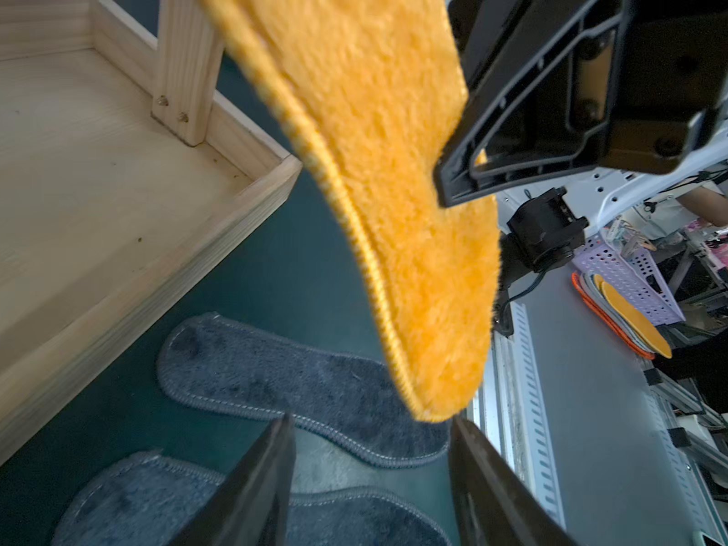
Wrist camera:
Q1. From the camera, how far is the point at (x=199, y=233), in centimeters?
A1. 21.8 centimeters or so.

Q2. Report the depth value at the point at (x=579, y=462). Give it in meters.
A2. 0.391 meters.

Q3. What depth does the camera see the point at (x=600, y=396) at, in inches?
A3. Roughly 19.6 inches.

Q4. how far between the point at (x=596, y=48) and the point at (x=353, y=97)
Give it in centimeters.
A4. roughly 9.1 centimeters

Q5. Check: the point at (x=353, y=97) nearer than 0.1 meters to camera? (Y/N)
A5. Y.

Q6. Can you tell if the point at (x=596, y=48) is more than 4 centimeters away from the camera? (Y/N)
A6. Y.

